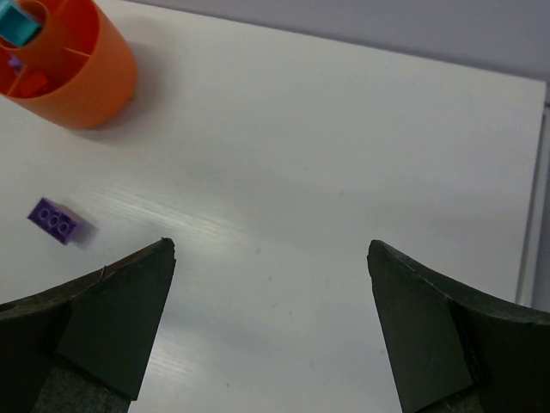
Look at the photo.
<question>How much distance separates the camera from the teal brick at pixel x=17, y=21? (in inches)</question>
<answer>Roughly 12.9 in</answer>
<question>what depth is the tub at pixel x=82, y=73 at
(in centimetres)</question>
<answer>Roughly 35.7 cm</answer>
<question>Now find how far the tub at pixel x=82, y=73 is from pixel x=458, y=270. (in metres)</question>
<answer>Roughly 0.464 m</answer>
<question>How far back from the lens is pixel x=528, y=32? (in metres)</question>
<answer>Roughly 0.365 m</answer>
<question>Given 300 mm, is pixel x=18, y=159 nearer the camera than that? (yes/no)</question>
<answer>No</answer>
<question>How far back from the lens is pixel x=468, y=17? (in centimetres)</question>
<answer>Roughly 36.9 cm</answer>
